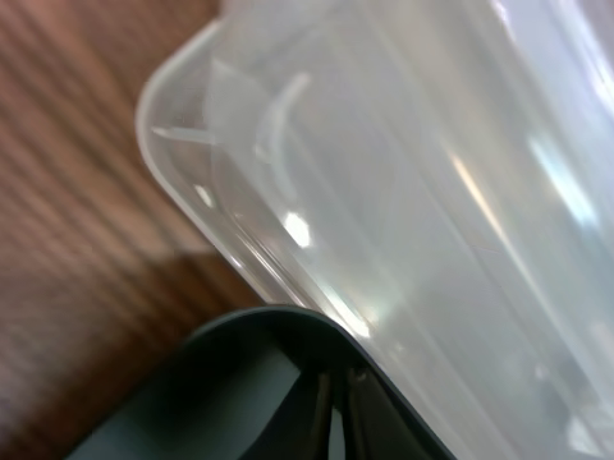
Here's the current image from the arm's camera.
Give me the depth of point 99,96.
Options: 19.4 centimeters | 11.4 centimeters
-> 11.4 centimeters
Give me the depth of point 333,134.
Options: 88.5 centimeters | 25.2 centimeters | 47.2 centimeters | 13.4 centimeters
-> 13.4 centimeters
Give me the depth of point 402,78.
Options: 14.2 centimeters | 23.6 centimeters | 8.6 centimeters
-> 14.2 centimeters
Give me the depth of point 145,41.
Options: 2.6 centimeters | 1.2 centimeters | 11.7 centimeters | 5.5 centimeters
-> 11.7 centimeters
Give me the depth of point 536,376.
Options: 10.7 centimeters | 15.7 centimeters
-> 15.7 centimeters
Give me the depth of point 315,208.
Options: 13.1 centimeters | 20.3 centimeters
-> 13.1 centimeters
